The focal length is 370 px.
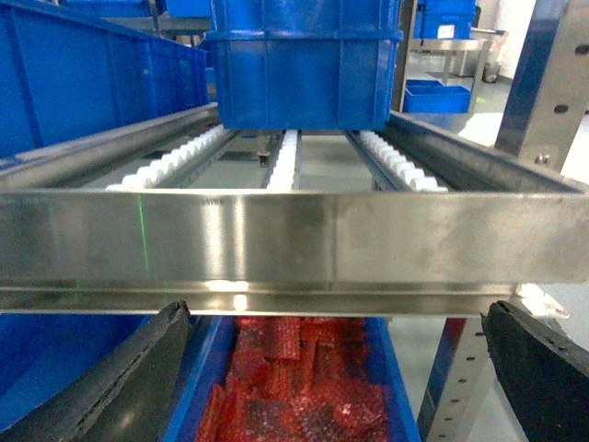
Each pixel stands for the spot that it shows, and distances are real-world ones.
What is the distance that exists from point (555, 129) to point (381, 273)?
23.6cm

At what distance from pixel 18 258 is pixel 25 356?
2.426 ft

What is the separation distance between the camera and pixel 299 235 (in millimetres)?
253

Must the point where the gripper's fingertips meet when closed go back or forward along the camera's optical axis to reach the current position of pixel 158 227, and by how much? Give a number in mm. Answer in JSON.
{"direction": "forward", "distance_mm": 148}

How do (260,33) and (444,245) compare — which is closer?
(444,245)

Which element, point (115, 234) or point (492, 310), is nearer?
point (492, 310)

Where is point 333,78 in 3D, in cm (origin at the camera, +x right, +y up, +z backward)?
(5.9, 27.4, -67.2)

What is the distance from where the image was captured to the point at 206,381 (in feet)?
2.123

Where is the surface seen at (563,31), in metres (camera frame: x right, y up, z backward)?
(0.218, 0.164, -0.307)

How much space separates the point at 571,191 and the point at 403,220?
0.126m

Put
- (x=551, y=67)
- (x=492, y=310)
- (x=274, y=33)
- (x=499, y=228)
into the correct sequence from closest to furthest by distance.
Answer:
(x=492, y=310)
(x=499, y=228)
(x=551, y=67)
(x=274, y=33)

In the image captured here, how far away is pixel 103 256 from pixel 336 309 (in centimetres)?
17.2

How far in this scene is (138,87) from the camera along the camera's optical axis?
66.7 centimetres

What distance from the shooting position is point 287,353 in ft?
2.491

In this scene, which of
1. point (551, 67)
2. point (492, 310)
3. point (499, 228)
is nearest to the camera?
point (492, 310)

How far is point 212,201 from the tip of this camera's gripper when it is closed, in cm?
16.2

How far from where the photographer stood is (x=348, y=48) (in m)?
0.649

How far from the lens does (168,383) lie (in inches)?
3.54

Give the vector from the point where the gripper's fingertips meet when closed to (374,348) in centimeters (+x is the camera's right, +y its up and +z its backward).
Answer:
(13.7, -21.8, -64.0)

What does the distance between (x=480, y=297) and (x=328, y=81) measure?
1.673 ft

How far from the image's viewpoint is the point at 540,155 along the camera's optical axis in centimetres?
35.9

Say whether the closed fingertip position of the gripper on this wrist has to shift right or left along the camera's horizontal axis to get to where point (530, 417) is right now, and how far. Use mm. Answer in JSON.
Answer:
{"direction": "right", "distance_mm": 43}

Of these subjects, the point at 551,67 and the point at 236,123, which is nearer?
the point at 551,67

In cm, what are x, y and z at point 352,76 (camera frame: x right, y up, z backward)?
(9.2, 27.6, -67.0)

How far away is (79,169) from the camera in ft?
1.305

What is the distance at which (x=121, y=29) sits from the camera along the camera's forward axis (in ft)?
1.910

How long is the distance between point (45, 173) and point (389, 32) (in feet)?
1.853
